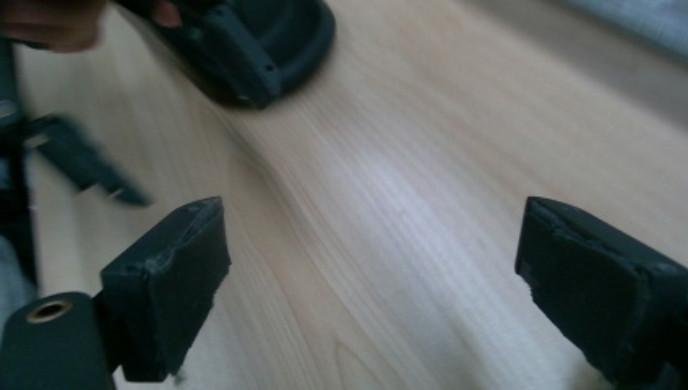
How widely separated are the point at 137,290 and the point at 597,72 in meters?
0.25

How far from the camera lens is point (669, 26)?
209 millimetres

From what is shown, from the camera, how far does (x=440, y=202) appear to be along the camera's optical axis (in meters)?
0.18

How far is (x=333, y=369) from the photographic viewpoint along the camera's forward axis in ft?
0.50

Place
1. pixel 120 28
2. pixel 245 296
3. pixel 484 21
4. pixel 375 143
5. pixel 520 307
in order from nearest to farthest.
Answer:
pixel 520 307 < pixel 245 296 < pixel 375 143 < pixel 484 21 < pixel 120 28

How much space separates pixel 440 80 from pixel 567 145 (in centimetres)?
8.4

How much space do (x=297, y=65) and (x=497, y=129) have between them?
0.13 metres

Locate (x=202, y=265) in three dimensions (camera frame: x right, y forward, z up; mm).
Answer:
(-31, 79, -16)

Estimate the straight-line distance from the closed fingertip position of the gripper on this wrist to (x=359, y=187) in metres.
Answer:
0.08

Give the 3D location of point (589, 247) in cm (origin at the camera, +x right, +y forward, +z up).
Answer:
(4.9, 6.9, -1.0)

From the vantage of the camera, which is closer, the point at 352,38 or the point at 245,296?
the point at 245,296

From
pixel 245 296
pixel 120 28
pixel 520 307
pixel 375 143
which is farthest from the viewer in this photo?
pixel 120 28

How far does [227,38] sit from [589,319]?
14.8 centimetres

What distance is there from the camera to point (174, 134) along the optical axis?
0.24 meters

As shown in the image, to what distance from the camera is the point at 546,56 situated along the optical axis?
8.70 inches

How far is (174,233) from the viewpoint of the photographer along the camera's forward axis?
74mm

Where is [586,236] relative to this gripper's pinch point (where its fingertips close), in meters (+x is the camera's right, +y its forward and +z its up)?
(0.041, -0.041, 0.000)

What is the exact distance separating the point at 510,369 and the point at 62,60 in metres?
0.42

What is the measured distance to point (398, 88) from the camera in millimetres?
229

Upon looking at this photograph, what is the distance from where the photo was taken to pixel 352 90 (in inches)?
9.28

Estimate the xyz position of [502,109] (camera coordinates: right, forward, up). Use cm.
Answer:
(9.4, 20.5, 5.0)

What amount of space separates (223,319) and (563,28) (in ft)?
0.90

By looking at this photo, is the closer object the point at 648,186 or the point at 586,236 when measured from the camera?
the point at 586,236

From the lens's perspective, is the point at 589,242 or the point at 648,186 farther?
the point at 648,186

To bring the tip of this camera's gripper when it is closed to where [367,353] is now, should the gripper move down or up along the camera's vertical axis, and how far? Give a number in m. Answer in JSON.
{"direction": "down", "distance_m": 0.060}

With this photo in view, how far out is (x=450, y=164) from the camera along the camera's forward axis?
0.631 feet

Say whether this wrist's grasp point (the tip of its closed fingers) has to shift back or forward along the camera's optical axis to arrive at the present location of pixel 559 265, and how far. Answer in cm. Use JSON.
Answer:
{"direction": "back", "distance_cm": 3.5}
